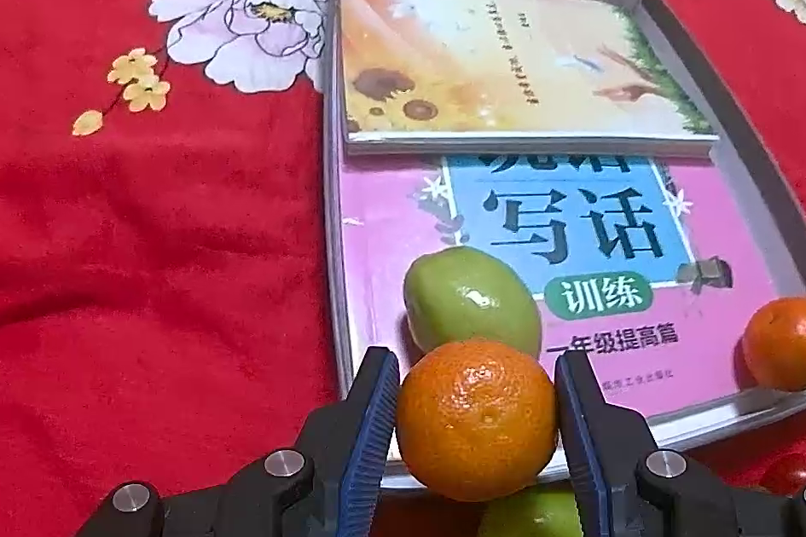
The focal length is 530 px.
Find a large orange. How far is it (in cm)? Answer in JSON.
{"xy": [475, 404], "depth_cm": 10.4}
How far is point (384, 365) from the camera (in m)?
0.11
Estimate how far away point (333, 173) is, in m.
0.20
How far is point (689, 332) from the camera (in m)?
0.21
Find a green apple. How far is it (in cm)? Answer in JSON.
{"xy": [460, 292], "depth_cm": 16.2}
